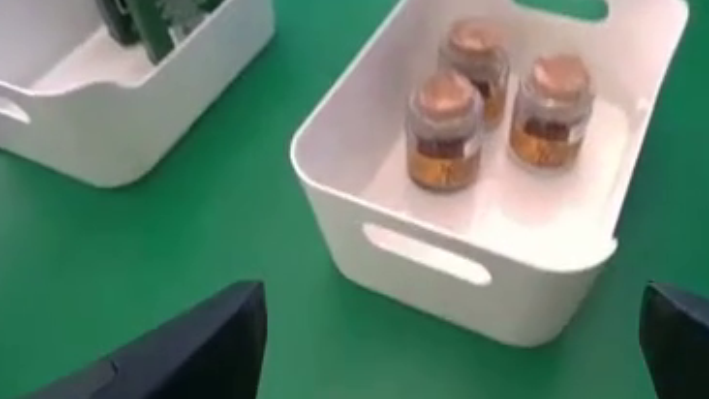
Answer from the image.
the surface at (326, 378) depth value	291 mm.
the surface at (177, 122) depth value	386 mm.
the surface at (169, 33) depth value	417 mm.
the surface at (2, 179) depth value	392 mm.
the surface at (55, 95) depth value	313 mm.
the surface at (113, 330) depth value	318 mm.
